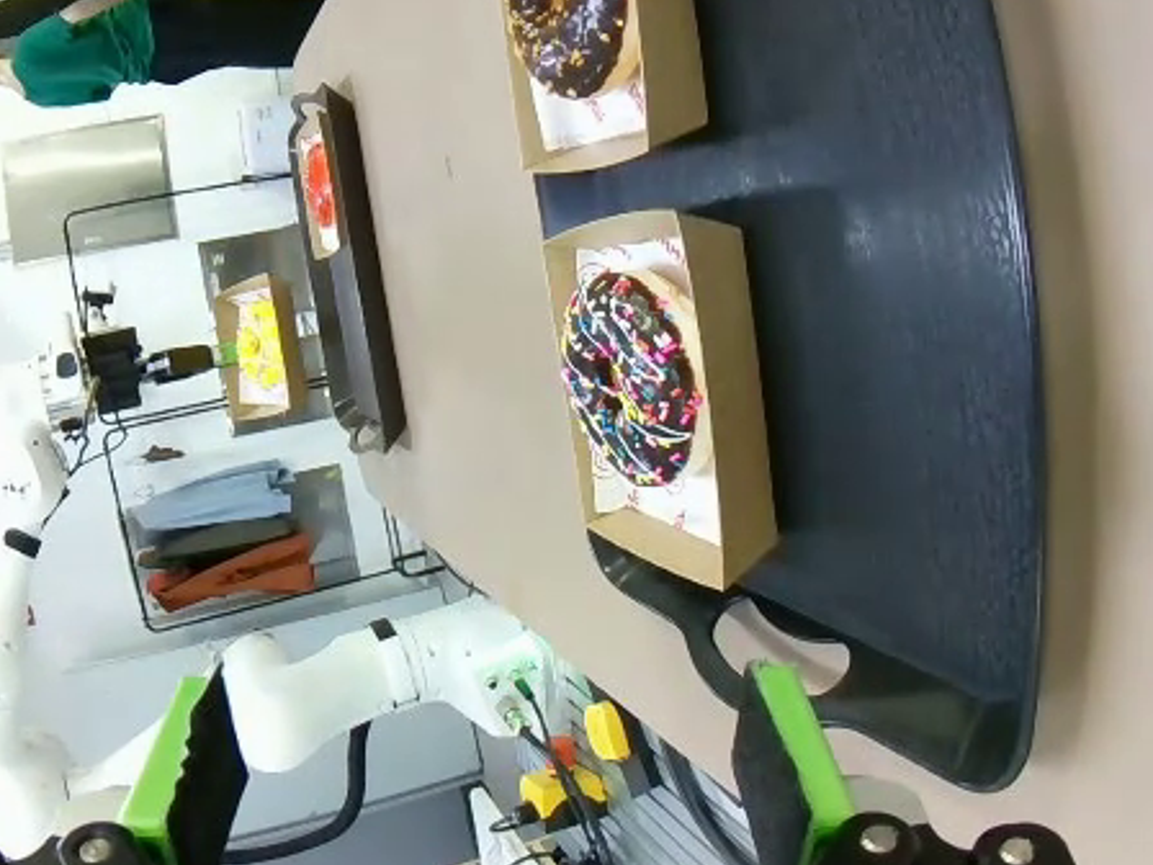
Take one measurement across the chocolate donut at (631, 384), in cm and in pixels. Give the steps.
Actual size: about 9.0 cm
Edge pixels: (590, 280), (670, 480)
Size in the image = sqrt((670 - 590)^2 + (480 - 280)^2) = 215 px
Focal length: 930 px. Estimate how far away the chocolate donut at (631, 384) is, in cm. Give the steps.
Distance from the camera = focal length * actual size / size in the image = 930 * 9.0 / 215 = 38.9 cm
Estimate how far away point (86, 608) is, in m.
4.190
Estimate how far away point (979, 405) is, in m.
0.244
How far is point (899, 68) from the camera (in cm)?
24.2
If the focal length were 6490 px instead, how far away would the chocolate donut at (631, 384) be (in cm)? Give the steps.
Distance from the camera = focal length * actual size / size in the image = 6490 * 9.0 / 215 = 271.7 cm
